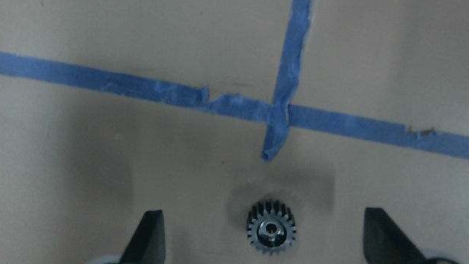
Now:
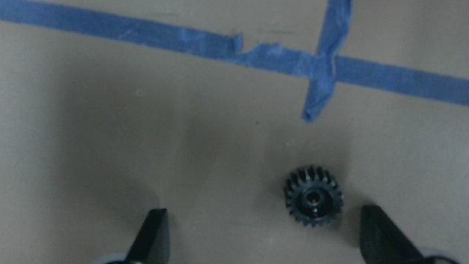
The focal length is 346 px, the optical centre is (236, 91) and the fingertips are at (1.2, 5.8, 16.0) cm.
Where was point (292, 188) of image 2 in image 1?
[251, 220]
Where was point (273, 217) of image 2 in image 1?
[237, 246]
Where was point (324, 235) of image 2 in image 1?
[282, 262]
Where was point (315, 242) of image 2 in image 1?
out of view
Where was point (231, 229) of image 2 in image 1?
[201, 257]
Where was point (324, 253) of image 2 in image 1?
out of view
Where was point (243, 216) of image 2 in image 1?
[212, 245]
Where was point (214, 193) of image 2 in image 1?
[186, 224]
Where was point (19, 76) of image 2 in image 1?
[12, 122]
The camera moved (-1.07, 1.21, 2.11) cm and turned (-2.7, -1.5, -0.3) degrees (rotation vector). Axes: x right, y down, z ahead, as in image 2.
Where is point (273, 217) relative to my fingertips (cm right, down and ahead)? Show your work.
In image 1: (237, 246)
Lens distortion: small
Without the rotation = (237, 246) rotated by (2.7, 1.5, 0.3) degrees = (245, 227)
Disparity in x = 245 - 273 = -28 px
Pixels from centre = 245 - 236 = 9 px
Depth = (focal length * move right - pixels from centre * move ahead) / disparity = (346 * (-1.07) - 9 * 2.11) / (-28) = (-370.22 - 18.99) / (-28) = -389.21 / (-28) = 13.9 cm
Right of the camera = (x - centre x) * depth / focal length = (273 - 236) * 13.9 / 346 = 1.5 cm
Down from the camera = (y - centre y) * depth / focal length = (217 - 91) * 13.9 / 346 = 5.1 cm
From the fingertips = (right, down, depth) - fingertips = (1.5, 5.1, 13.9) - (1.2, 5.8, 16.0) = (0.3, -0.7, -2.1) cm
Is that point where the fingertips would close? yes
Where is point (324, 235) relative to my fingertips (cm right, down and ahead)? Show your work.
In image 1: (282, 262)
Lens distortion: small
Without the rotation = (282, 262) rotated by (2.7, 1.5, 0.3) degrees = (289, 243)
Disparity in x = 289 - 324 = -35 px
Pixels from centre = 289 - 236 = 53 px
Depth = (focal length * move right - pixels from centre * move ahead) / disparity = (346 * (-1.07) - 53 * 2.11) / (-35) = (-370.22 - 111.83) / (-35) = -482.05 / (-35) = 13.8 cm
Right of the camera = (x - centre x) * depth / focal length = (324 - 236) * 13.8 / 346 = 3.5 cm
Down from the camera = (y - centre y) * depth / focal length = (235 - 91) * 13.8 / 346 = 5.7 cm
From the fingertips = (right, down, depth) - fingertips = (3.5, 5.7, 13.8) - (1.2, 5.8, 16.0) = (2.3, -0.1, -2.2) cm
Is that point where the fingertips would close? maybe
